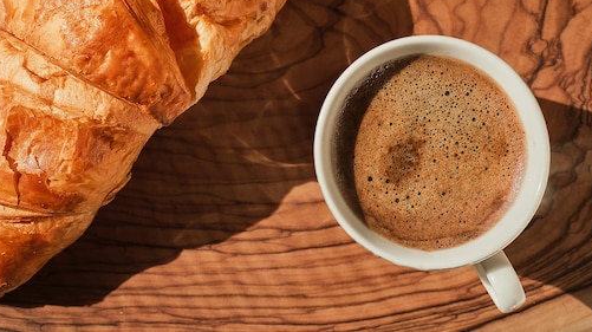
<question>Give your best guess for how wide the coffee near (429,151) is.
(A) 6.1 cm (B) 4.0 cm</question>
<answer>(A) 6.1 cm</answer>
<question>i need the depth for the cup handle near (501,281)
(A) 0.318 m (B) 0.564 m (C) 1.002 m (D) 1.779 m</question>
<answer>(A) 0.318 m</answer>
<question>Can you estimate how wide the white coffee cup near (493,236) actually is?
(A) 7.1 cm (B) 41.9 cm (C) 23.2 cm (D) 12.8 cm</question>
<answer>(A) 7.1 cm</answer>
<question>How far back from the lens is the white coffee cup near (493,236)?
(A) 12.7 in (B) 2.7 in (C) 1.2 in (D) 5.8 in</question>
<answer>(A) 12.7 in</answer>
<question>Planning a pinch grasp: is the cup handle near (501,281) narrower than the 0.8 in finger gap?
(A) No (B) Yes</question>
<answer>(B) Yes</answer>
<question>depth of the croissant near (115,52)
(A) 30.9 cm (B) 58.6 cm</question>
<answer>(A) 30.9 cm</answer>
